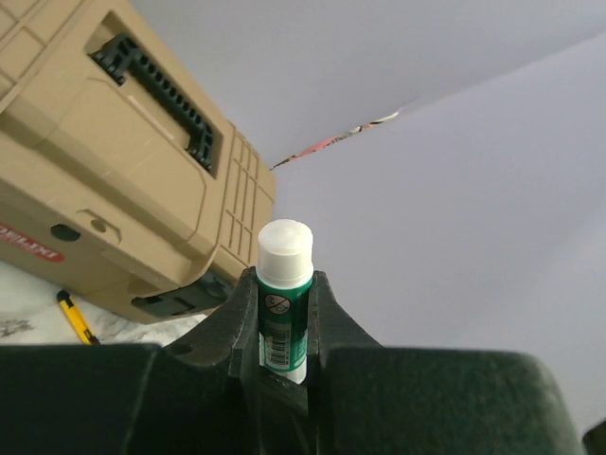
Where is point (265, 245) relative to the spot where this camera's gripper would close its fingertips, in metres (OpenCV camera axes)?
(-0.006, -0.015, -0.035)

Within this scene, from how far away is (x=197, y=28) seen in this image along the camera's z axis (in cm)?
51.7

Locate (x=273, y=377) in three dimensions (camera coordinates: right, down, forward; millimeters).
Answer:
(-14, 61, 154)

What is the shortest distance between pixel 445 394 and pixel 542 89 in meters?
0.898

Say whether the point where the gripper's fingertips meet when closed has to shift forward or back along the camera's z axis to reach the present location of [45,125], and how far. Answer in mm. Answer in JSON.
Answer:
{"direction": "forward", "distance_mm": 103}

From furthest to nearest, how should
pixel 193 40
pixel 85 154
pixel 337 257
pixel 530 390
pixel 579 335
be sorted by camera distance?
pixel 337 257 > pixel 579 335 > pixel 193 40 > pixel 85 154 > pixel 530 390

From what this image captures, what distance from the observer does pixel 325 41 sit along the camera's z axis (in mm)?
603

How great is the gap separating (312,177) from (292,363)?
0.829 metres

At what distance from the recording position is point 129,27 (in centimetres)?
35.8

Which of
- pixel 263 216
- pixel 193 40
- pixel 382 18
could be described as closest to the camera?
pixel 263 216

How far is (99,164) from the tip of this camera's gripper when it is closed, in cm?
21.6

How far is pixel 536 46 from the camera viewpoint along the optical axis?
0.728m

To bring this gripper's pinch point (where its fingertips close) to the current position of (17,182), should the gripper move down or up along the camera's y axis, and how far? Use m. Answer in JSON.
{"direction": "up", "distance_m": 0.053}

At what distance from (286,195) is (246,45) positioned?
1.485 ft

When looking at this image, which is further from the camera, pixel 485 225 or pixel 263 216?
pixel 485 225

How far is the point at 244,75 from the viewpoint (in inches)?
24.96

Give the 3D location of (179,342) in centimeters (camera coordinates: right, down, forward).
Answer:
(-2.7, 2.4, 7.9)

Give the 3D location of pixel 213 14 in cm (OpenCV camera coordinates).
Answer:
(-12.6, -29.6, 50.1)

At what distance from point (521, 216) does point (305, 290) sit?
2.428 ft

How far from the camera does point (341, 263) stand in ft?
2.907

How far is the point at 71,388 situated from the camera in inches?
1.21

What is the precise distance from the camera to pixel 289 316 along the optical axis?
12.8 centimetres

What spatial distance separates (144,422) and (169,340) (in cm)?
58.5

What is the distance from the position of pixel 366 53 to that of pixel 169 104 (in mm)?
408

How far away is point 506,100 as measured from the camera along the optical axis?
30.18 inches

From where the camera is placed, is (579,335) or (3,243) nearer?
(3,243)

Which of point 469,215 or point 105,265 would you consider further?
point 469,215
